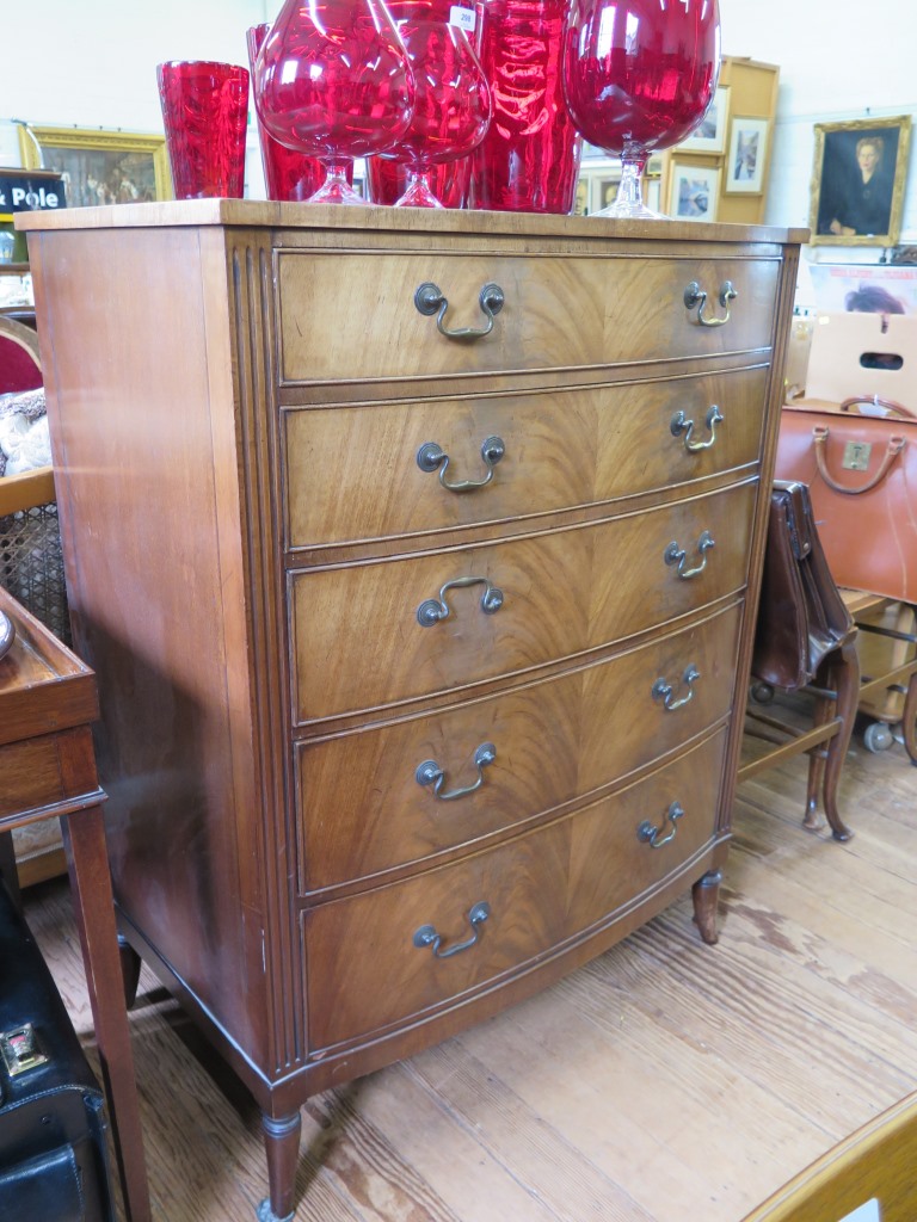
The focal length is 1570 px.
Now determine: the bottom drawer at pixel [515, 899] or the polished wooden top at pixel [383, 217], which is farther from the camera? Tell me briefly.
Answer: The bottom drawer lies farther out.
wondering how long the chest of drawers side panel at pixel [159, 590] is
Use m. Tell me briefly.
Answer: I'd put the chest of drawers side panel at pixel [159, 590] at 0.93 m.
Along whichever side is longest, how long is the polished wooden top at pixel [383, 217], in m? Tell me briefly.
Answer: Around 0.82 m, longest side.
